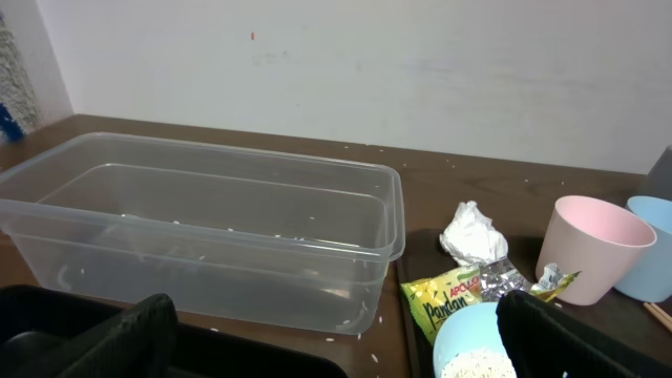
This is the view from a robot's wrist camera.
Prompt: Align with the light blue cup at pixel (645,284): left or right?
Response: right

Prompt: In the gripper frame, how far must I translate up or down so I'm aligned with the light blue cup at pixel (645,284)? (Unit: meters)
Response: down: 0.147 metres

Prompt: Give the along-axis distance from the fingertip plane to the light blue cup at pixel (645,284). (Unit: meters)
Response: around 0.175 metres

